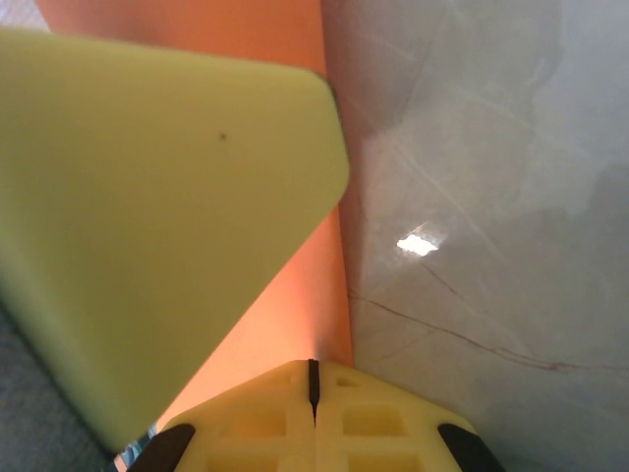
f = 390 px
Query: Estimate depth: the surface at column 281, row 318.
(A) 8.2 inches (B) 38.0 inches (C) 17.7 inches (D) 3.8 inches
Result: D
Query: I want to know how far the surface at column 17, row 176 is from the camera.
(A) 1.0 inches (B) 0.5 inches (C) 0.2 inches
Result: A
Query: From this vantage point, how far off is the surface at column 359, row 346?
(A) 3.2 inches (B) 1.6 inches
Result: A
